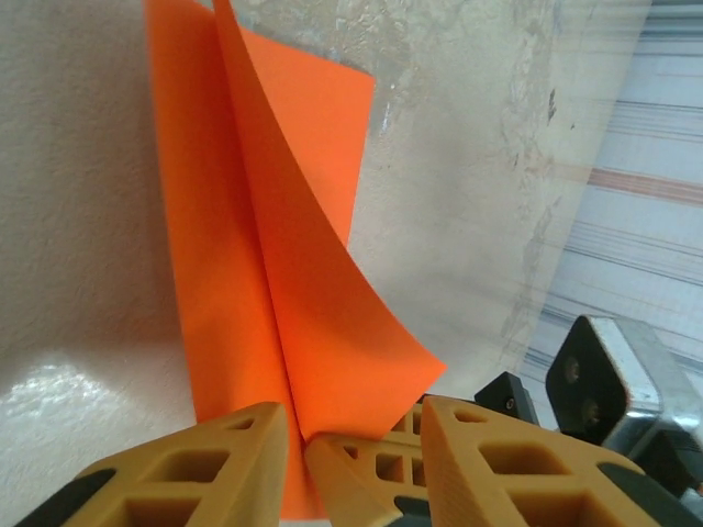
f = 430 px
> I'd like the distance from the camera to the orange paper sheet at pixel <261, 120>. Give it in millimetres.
Roughly 86 mm
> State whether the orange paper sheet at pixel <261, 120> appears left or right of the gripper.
Left
